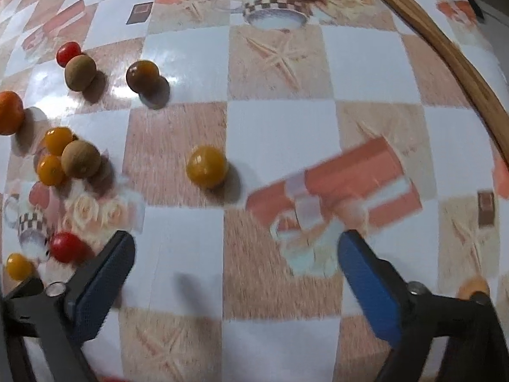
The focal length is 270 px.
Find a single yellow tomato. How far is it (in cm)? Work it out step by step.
Pixel: (206, 165)
Edges: (197, 186), (219, 148)
Size in the image = sqrt((219 - 197)^2 + (186 - 148)^2) = 44 px
Actual size ≈ 2.2 cm
Distance = focal length * actual size / size in the image = 270 * 2.2 / 44 = 13.5 cm
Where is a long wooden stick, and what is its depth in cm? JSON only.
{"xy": [435, 38], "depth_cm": 14.5}
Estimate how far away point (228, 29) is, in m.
0.174
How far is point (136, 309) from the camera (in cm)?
13.2
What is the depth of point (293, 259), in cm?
13.2
